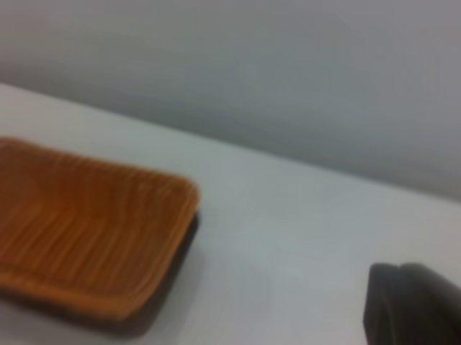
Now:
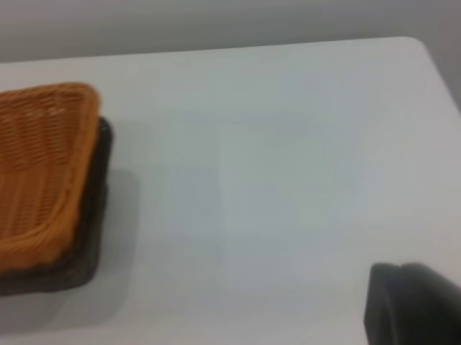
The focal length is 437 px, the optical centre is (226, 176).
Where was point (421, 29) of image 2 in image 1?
out of view
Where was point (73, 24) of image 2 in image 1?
[196, 104]
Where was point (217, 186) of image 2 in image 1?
[265, 296]
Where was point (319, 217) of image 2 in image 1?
out of view
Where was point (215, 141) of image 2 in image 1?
[276, 253]
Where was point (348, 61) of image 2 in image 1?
[421, 220]
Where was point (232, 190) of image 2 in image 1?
[277, 305]
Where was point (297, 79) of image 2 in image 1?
[368, 220]
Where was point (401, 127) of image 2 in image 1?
hidden
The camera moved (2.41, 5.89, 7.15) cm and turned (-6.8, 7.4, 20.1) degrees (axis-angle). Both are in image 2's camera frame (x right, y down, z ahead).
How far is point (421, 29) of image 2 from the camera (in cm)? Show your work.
In image 1: out of view, so can't triangulate
Depth ~ 69.1 cm
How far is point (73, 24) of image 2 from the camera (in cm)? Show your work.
In image 1: (196, 104)
Lens distortion: small
Without the rotation = (196, 104) rotated by (6.8, -7.4, -20.1) degrees = (105, 74)
Parallax in y = 74 - 24 = 50 px
Pixels from centre = 74 - 176 = -102 px
Depth = (focal length * move down - pixels from centre * move ahead) / parallax = (437 * 5.89 - (-102) * 7.15) / 50 = (2573.93 - (-729.3)) / 50 = 3303.23 / 50 = 66.1 cm
